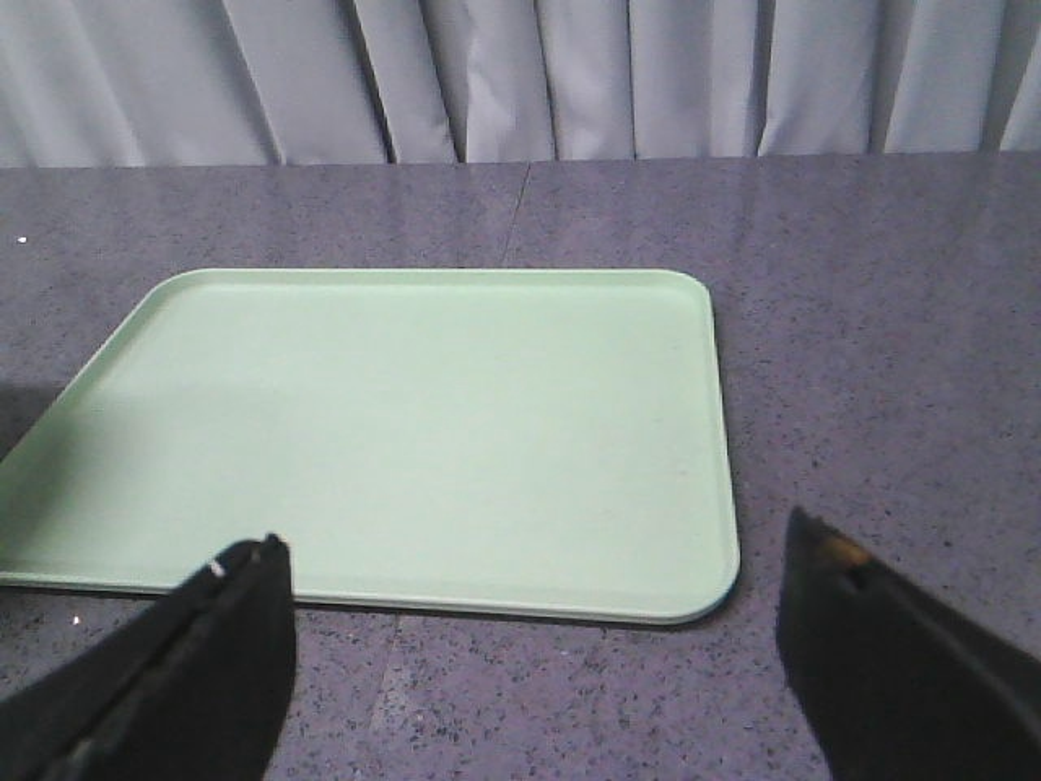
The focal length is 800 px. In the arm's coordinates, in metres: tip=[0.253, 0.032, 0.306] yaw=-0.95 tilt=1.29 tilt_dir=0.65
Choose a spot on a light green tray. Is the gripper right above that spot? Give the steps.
Light green tray: at (457, 440)
Going straight down, the gripper lands: below the image
Gap right in the image ≈ -0.055 m
Gap up in the image ≈ 0.246 m
Image right, in the arm's axes = (cos(yaw), sin(yaw)) = (cos(-0.95), sin(-0.95)) = (0.582, -0.813)
Image up, in the arm's axes = (-sin(yaw), cos(yaw)) = (0.813, 0.582)
Move = gap right · image right + gap up · image up = -0.055 · (0.582, -0.813) + 0.246 · (0.813, 0.582) = (0.168, 0.188) m
Target = tip + move = (0.253, 0.032) + (0.168, 0.188) = (0.421, 0.220) m
Distance to move = √(0.168² + 0.188²) = 0.252 m
Lined up (within 0.02 m)? 0.252 ≥ 0.02, so no
